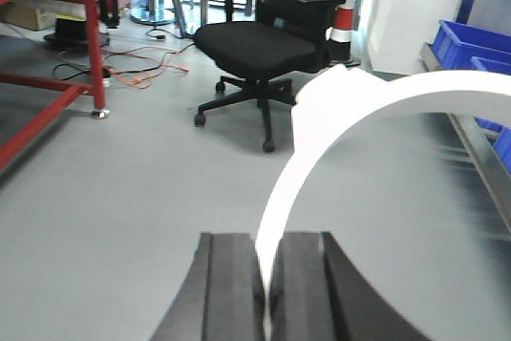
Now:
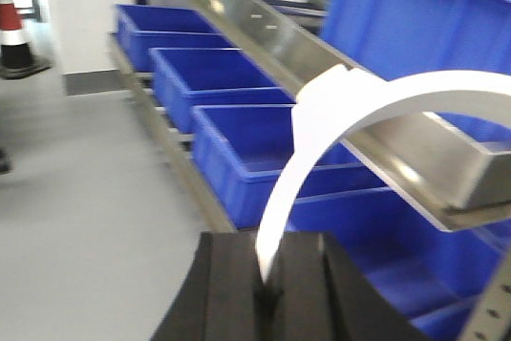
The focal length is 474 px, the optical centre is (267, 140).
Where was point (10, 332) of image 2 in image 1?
[93, 266]
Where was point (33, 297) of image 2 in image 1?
[113, 240]
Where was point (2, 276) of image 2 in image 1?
[86, 222]
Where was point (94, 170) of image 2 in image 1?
[162, 142]
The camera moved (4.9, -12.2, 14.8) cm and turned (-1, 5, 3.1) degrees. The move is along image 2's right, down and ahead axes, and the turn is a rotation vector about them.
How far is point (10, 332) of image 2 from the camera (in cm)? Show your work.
In image 1: (93, 266)
Lens distortion: small
Without the rotation = (93, 266) rotated by (1, -5, -3.1) degrees = (53, 272)
Parallax in y = 272 - 332 = -60 px
Pixels from centre = 272 - 140 = 132 px
Depth = (focal length × move down - pixels from centre × move ahead) / parallax = (474 × (-12.2) - 132 × 14.8) / (-60) = (-5782.8 - 1953.6) / (-60) = -7736.4 / (-60) = 128.9 cm
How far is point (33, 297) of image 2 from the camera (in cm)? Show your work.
In image 1: (113, 240)
Lens distortion: small
Without the rotation = (113, 240) rotated by (1, -5, -3.1) degrees = (72, 244)
Parallax in y = 244 - 297 = -53 px
Pixels from centre = 244 - 140 = 104 px
Depth = (focal length × move down - pixels from centre × move ahead) / parallax = (474 × (-12.2) - 104 × 14.8) / (-53) = (-5782.8 - 1539.2) / (-53) = -7322 / (-53) = 138.2 cm
